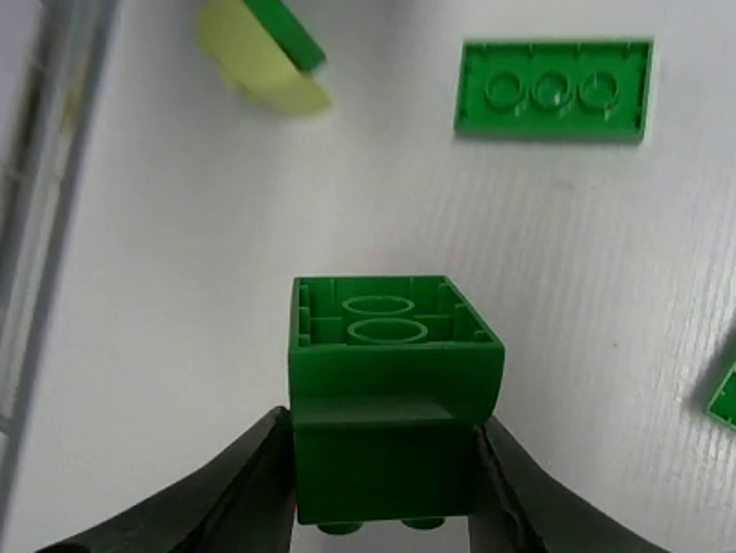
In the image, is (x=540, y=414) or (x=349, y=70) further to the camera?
(x=349, y=70)

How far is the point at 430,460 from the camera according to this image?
0.121 m

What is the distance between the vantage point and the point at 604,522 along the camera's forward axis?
8.5cm

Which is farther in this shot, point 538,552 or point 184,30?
point 184,30

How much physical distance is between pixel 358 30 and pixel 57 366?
0.616ft

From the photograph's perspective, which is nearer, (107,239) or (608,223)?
(608,223)

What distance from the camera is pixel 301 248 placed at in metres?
0.281

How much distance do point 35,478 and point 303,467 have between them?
23.9 cm

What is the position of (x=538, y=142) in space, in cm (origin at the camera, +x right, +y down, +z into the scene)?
(6.0, -4.7, 25.5)

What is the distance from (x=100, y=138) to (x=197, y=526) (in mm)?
270

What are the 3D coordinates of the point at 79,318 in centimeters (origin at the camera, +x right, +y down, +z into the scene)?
(-12.2, 1.9, 31.3)

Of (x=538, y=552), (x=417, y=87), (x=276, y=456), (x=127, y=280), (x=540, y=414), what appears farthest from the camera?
(x=127, y=280)

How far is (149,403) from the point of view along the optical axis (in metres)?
0.296

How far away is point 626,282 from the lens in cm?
23.8

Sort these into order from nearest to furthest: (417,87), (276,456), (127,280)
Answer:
(276,456)
(417,87)
(127,280)

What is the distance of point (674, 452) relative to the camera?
225mm

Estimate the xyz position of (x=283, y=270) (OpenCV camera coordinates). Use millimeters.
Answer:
(-32, -2, 283)

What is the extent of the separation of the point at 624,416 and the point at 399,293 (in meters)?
0.125

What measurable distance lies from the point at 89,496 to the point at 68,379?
0.166ft

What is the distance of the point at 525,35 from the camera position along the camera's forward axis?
26.2 cm

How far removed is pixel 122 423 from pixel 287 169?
0.407ft

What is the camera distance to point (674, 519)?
22.1cm

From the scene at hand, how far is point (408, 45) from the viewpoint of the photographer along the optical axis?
0.912ft
